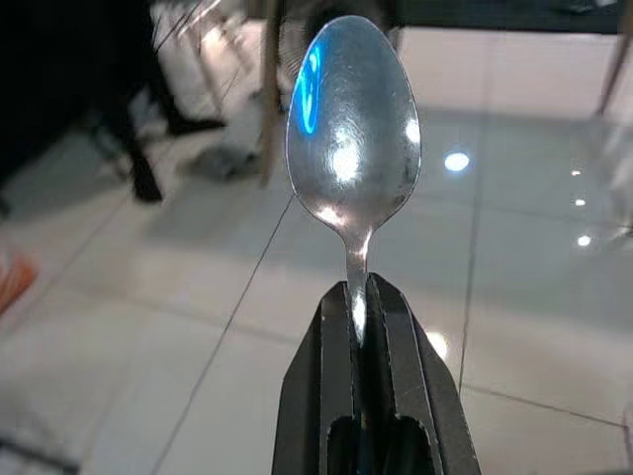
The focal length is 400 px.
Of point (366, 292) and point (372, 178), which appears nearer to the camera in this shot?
point (366, 292)

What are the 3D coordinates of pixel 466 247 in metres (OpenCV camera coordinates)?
(0.373, 0.025, 1.023)

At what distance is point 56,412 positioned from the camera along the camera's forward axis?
81.9 centimetres

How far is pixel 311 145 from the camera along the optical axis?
4.70 inches

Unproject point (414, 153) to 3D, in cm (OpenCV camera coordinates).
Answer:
(3.0, -2.6, 12.5)

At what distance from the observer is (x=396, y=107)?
0.121 meters

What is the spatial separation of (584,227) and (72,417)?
1281 millimetres

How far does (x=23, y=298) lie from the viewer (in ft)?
3.200

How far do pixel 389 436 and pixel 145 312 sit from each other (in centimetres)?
96.2

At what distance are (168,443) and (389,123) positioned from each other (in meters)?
0.847

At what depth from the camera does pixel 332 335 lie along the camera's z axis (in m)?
0.079

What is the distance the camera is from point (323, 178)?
0.389 feet

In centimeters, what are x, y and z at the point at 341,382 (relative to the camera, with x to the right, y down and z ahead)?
(0.4, 2.5, 7.0)

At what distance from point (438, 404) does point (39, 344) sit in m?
1.060

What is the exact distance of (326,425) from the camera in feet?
0.209

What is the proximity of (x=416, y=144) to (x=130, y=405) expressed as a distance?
0.893 meters

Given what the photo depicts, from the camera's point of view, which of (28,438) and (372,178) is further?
(28,438)

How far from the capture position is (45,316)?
0.928 m

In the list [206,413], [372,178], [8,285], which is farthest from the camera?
[8,285]

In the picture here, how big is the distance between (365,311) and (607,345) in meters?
0.969

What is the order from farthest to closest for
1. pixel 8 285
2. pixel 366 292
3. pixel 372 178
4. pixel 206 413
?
pixel 8 285, pixel 206 413, pixel 372 178, pixel 366 292

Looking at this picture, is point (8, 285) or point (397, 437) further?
point (8, 285)

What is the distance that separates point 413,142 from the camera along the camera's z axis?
124 mm
